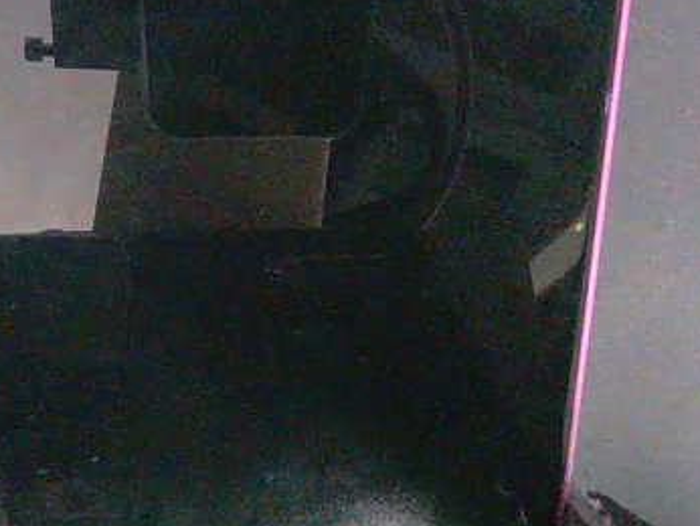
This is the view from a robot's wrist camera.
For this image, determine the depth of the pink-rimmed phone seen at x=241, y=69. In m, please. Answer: Somewhere near 0.07 m.
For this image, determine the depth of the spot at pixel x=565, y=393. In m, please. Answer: Somewhere near 0.09 m.
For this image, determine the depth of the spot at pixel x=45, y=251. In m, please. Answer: Somewhere near 0.07 m.
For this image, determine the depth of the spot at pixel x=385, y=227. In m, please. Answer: Somewhere near 0.08 m.
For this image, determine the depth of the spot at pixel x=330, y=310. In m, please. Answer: Somewhere near 0.08 m.
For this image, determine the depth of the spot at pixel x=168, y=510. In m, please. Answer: Somewhere near 0.08 m.
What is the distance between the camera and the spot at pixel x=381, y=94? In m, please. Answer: Depth: 0.08 m.
